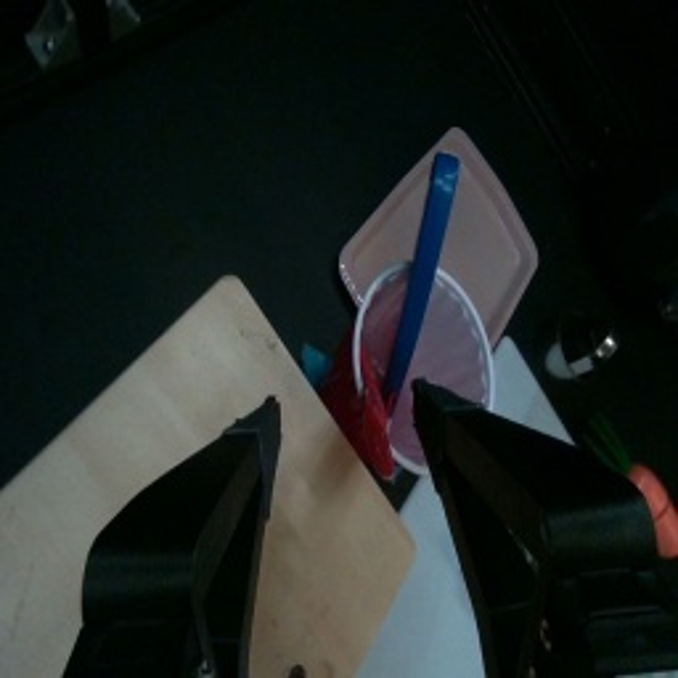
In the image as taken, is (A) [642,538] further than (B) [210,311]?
No

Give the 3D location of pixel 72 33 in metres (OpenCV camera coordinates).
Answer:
(-0.181, -0.158, 0.280)

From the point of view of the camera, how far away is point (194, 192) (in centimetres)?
31.6

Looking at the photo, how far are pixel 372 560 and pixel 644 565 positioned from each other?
0.148 m

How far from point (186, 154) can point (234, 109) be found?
0.052m

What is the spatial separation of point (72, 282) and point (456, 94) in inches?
15.15

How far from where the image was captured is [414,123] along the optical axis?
1.349 ft

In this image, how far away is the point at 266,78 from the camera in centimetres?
35.6

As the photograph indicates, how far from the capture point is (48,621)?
0.158 m

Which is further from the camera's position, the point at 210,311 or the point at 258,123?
the point at 258,123

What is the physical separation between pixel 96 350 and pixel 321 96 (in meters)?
0.247

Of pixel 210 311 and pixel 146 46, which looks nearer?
pixel 210 311

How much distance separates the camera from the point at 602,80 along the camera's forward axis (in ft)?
1.791

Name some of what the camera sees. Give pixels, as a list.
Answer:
- red cup [419, 332]
- blue utensil [440, 226]

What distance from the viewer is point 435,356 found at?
28.5 cm

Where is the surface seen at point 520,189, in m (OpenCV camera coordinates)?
(0.197, -0.126, 0.449)

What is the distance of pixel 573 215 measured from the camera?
1.558ft

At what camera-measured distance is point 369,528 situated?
20.9cm
